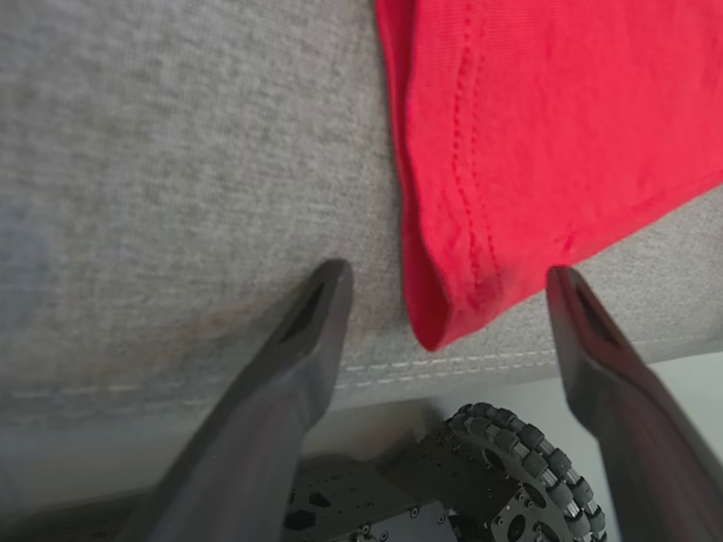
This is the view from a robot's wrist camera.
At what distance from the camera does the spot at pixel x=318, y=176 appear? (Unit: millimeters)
~80 millimeters
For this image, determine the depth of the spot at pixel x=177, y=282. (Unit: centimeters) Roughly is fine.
~7 centimeters
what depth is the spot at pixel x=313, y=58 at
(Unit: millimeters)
~73 millimeters
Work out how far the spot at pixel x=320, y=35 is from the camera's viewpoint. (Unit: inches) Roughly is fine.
~3 inches
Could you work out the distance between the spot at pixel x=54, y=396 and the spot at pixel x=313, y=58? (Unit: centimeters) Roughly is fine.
~6 centimeters
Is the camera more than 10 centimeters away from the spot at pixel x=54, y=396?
no
